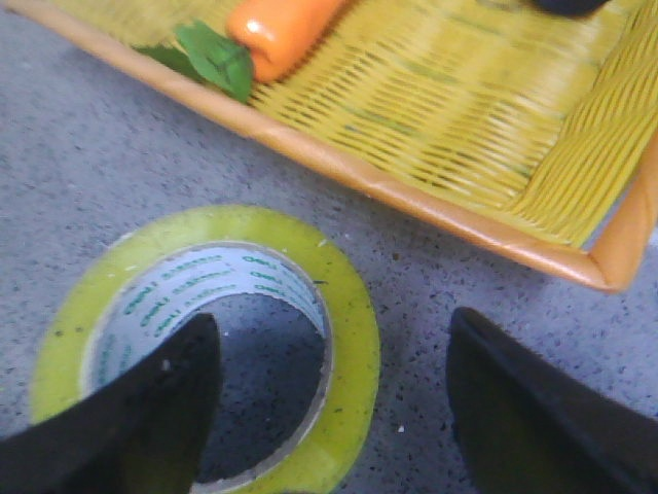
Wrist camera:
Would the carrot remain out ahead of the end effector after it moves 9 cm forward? Yes
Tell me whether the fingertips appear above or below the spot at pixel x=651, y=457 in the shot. Above
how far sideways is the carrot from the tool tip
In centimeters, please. Left by 2.1 cm
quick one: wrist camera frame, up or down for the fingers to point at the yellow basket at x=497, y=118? Up
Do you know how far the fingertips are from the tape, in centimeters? Approx. 8.1 cm
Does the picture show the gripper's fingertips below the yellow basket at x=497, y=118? Yes
